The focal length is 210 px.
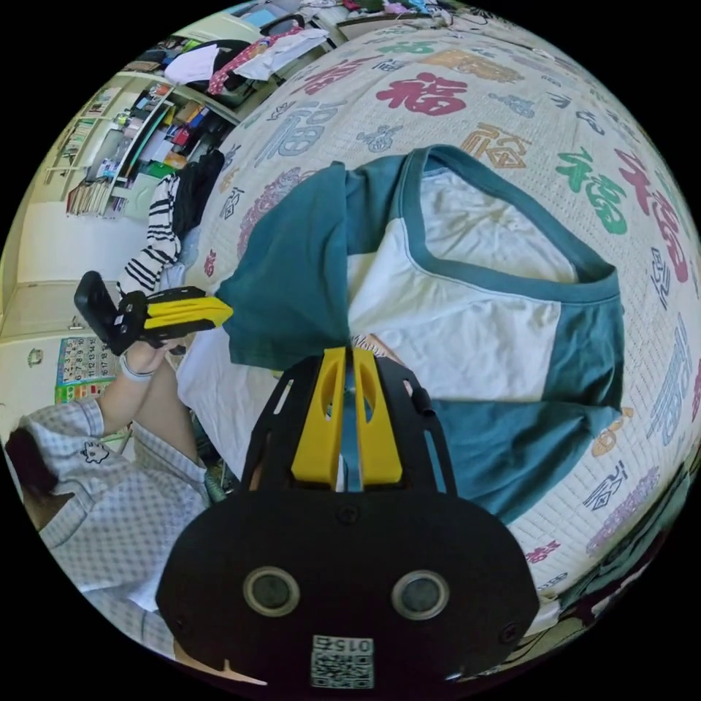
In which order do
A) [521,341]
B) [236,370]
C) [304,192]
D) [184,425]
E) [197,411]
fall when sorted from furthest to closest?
[184,425]
[197,411]
[236,370]
[304,192]
[521,341]

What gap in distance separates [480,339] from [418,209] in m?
0.118

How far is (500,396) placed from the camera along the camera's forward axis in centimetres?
13.1

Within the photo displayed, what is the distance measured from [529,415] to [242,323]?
0.290 metres

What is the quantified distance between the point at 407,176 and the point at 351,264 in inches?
4.03

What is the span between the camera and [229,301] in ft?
0.693

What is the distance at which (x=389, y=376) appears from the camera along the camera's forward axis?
0.317 ft

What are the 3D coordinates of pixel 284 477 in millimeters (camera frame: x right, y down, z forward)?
(-22, 39, 57)

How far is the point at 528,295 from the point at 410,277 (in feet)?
0.305

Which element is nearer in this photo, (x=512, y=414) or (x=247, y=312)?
(x=512, y=414)

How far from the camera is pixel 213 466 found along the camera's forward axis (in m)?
0.422

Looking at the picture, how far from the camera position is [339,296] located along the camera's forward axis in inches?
6.40

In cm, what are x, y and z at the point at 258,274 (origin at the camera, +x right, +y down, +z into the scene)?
(-10.2, -8.7, 19.6)

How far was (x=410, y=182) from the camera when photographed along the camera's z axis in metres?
0.141

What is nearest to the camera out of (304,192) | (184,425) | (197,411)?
(304,192)

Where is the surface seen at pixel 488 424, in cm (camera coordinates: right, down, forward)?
(10.5, 5.3, 13.4)

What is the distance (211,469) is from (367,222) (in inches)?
24.06

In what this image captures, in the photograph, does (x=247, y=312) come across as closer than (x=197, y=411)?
Yes

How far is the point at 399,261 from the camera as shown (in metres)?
0.151

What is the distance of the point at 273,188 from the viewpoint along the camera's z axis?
0.210m

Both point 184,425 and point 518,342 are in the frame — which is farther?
point 184,425

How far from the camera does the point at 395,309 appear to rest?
15.3 centimetres
